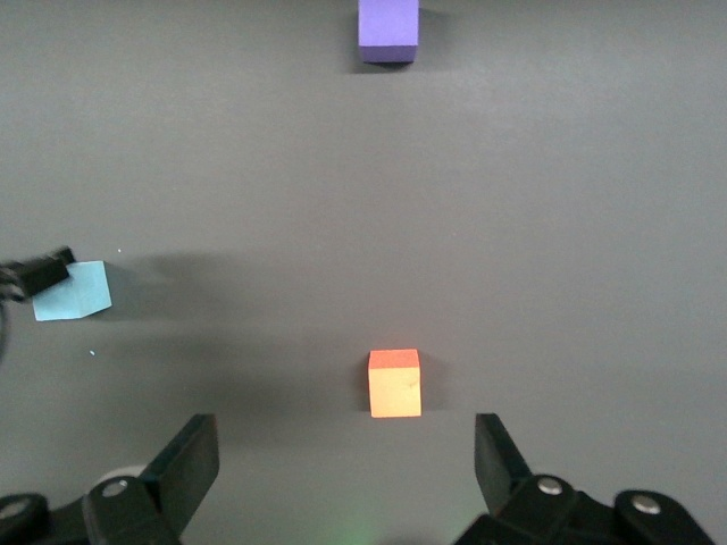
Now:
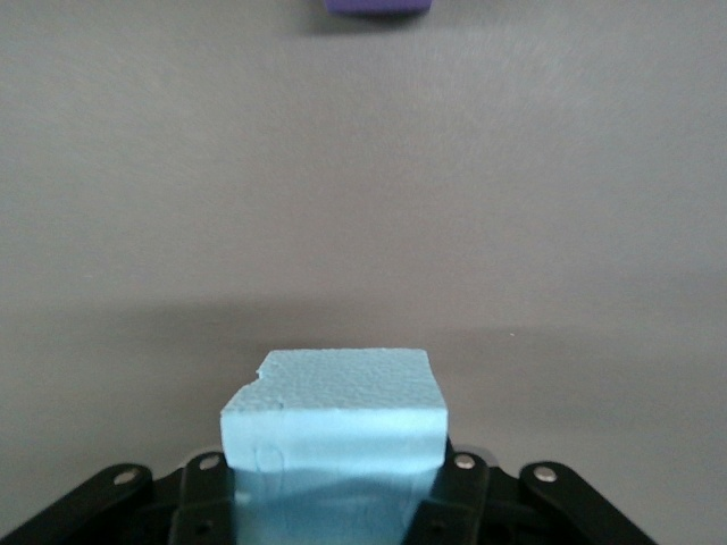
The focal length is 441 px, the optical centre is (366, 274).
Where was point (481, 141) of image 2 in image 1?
[438, 130]
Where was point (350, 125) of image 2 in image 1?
[371, 120]
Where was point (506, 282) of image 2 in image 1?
[450, 206]
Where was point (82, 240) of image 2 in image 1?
[227, 175]
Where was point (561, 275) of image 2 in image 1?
[480, 204]
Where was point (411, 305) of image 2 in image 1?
[399, 217]
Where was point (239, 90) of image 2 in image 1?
[314, 100]
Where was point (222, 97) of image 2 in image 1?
[305, 103]
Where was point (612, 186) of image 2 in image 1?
[508, 157]
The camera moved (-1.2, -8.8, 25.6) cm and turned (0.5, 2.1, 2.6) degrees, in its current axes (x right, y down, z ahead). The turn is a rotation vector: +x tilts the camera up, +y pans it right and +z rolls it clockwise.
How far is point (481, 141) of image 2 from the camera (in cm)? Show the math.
Match in image 1: (438, 130)
Lens distortion: small
Corrected for the turn = (438, 130) rotated by (-0.5, -2.1, -2.6) degrees = (415, 132)
Parallax in x = 415 - 481 = -66 px
Pixels from centre = 415 - 366 = 49 px
Depth = (focal length · move right - pixels from centre · move ahead) / parallax = (441 · (-1.2) - 49 · 25.6) / (-66) = (-529.2 - 1254.4) / (-66) = -1783.6 / (-66) = 27.0 cm
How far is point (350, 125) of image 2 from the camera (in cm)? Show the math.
Match in image 1: (371, 120)
Lens distortion: small
Corrected for the turn = (371, 120) rotated by (-0.5, -2.1, -2.6) degrees = (348, 125)
Parallax in x = 348 - 350 = -2 px, too small to triangulate
Depth by eye ≈ 27.2 cm
